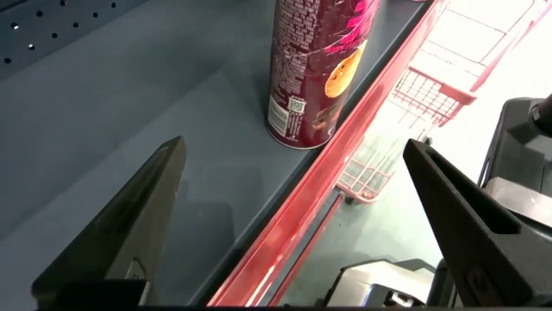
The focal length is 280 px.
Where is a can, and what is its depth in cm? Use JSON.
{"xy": [323, 27], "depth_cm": 16.7}
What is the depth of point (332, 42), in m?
0.174
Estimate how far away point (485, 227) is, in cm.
8.3
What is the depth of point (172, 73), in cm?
29.4
